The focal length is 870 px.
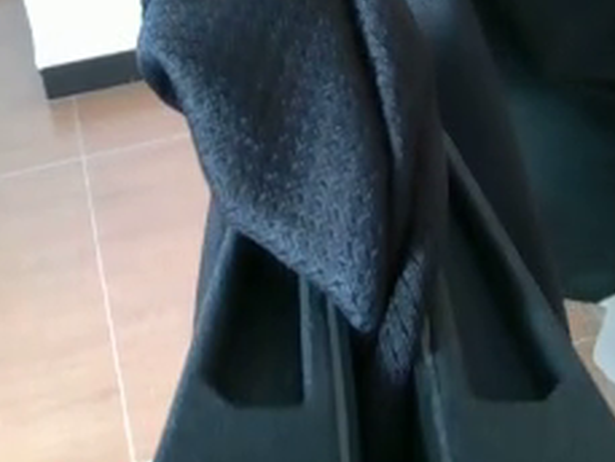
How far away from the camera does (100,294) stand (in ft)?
5.151

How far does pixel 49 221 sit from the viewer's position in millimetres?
1727

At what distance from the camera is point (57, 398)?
140.1 cm

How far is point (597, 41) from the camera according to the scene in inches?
21.91

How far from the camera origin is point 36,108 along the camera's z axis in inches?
79.83

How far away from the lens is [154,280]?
1589 mm

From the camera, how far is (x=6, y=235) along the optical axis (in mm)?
1697

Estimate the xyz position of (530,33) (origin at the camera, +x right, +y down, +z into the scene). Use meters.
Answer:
(0.149, -0.132, 0.566)

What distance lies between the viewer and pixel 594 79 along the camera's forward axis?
571mm

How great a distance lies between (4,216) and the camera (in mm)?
1739
